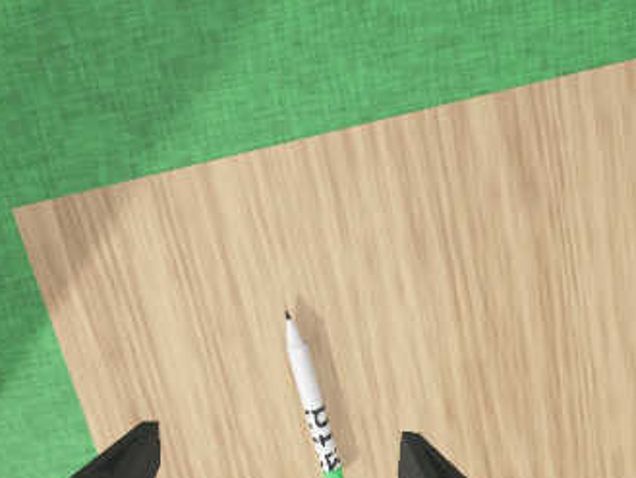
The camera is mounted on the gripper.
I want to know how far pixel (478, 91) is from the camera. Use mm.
238 mm
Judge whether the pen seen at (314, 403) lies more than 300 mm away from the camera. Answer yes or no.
No
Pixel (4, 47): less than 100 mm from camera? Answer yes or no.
No
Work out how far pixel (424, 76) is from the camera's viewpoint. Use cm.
23.5 cm
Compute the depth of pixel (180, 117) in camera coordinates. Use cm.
22.9 cm
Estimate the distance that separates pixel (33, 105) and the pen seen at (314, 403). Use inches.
7.0 in
